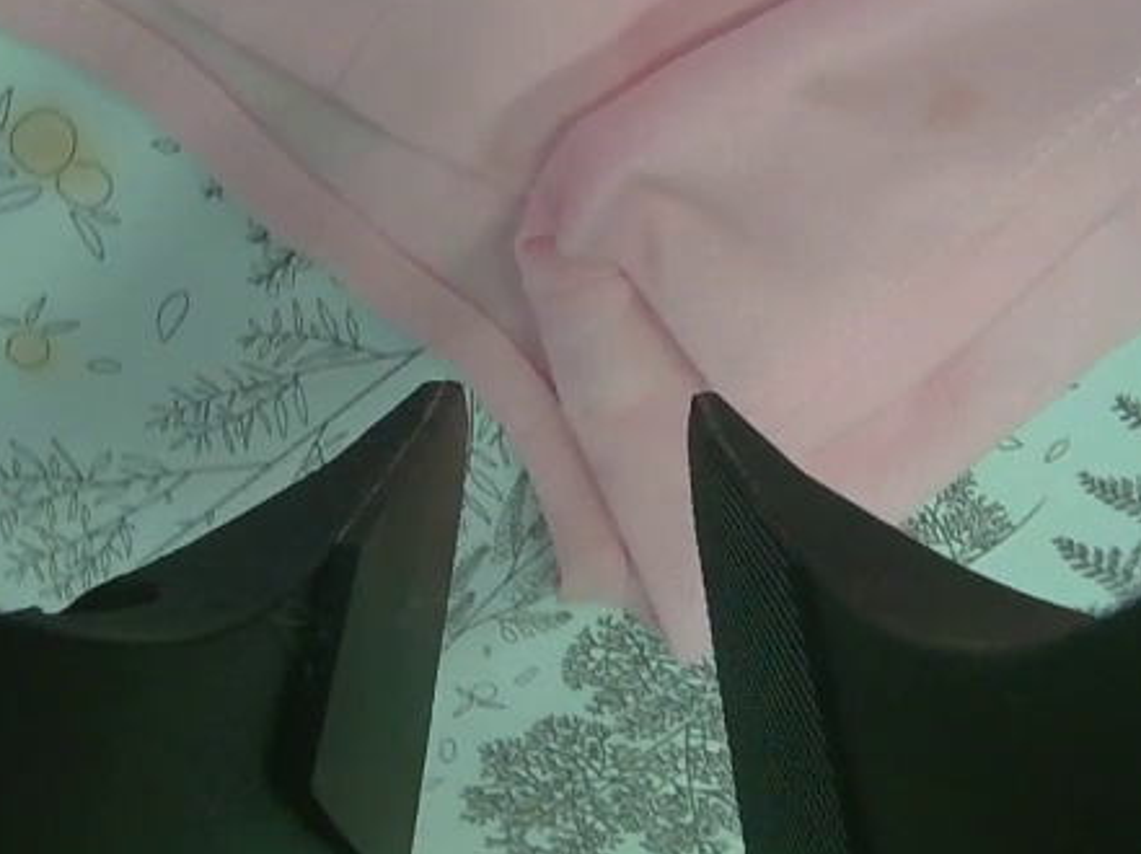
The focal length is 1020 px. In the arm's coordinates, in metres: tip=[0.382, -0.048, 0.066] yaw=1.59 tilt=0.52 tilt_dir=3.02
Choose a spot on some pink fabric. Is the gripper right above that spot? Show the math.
Pink fabric: at (813, 37)
Spot straight below the gripper: (550, 282)
Offset right in the image ≈ 0.045 m
Offset up in the image ≈ 0.048 m
Image right, in the arm's axes = (cos(yaw), sin(yaw)) = (cos(1.59), sin(1.59)) = (-0.019, 1.000)
Image up, in the arm's axes = (-sin(yaw), cos(yaw)) = (-1.000, -0.019)
Move = offset right × image right + offset up × image up = 0.045 × (-0.019, 1.000) + 0.048 × (-1.000, -0.019) = (-0.049, 0.044) m
Goal = tip + move = (0.382, -0.048) + (-0.049, 0.044) = (0.333, -0.004) m
Length of the move = √((-0.049)² + 0.044²) = 0.066 m
Lined up (within 0.02 m)? 0.066 ≥ 0.02, so no
